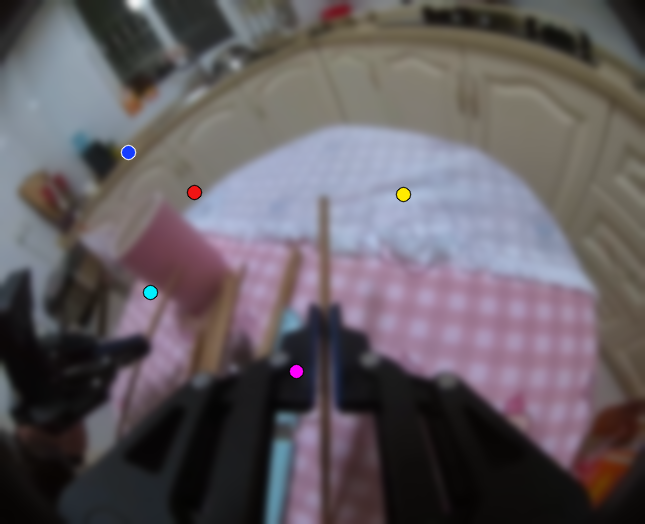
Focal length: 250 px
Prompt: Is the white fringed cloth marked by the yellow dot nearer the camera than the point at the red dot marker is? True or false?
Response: True.

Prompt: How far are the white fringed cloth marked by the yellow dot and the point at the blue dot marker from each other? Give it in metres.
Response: Approx. 1.496 meters.

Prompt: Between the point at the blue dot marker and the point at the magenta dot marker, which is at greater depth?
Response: The point at the blue dot marker.

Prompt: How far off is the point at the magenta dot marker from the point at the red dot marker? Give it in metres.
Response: Approx. 1.281 meters.

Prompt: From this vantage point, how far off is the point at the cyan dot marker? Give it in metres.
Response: Approx. 0.298 meters.

